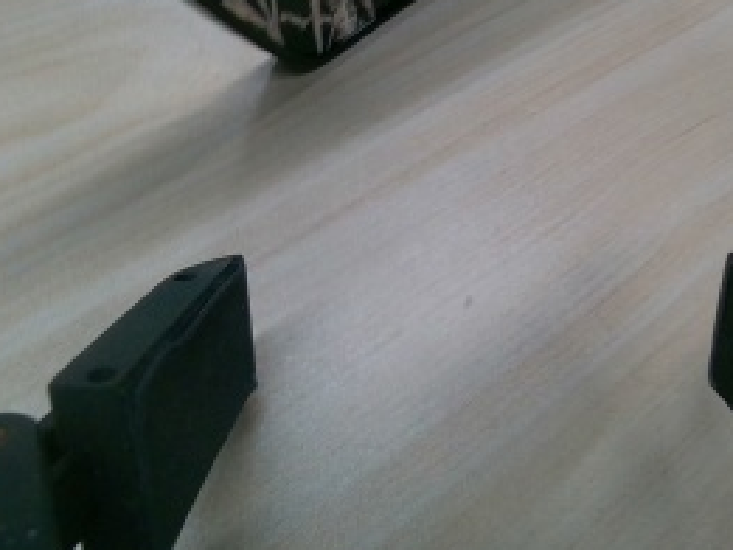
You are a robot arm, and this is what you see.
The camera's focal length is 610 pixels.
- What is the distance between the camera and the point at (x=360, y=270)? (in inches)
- 4.8 in
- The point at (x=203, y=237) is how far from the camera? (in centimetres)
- 12.4 cm
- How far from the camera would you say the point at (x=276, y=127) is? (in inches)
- 5.4 in
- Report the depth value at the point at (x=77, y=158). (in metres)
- 0.130 m
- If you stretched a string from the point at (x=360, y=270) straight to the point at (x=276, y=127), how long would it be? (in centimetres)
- 3.9 cm
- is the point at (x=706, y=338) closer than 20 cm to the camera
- yes
